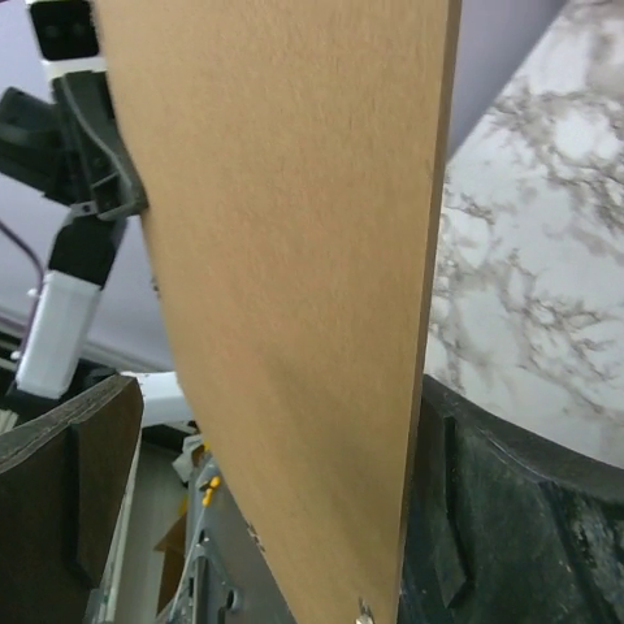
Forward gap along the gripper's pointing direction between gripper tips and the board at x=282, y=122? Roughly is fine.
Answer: 3 cm
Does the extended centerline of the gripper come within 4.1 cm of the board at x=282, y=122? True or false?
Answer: False
